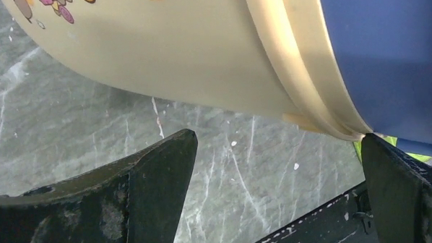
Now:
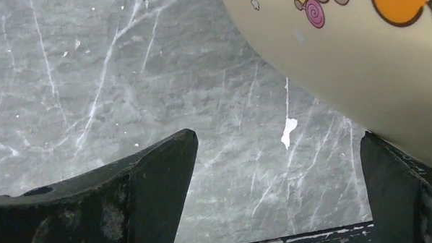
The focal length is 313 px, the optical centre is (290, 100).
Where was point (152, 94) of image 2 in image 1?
[13, 178]
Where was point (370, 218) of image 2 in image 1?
[275, 228]
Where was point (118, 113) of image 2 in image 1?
out of view
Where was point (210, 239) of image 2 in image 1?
out of view
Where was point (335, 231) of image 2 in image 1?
out of view
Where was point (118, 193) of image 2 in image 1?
on the gripper
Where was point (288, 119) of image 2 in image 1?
hidden
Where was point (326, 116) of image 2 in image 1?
[207, 150]
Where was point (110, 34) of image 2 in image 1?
out of view
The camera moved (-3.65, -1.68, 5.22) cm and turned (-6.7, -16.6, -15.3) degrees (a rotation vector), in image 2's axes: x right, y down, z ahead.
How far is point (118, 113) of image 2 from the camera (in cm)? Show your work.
Match in image 1: out of view, so can't triangulate
Depth ≈ 28.4 cm
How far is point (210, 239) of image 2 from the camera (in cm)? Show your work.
Match in image 1: out of view, so can't triangulate
Depth ≈ 32.6 cm
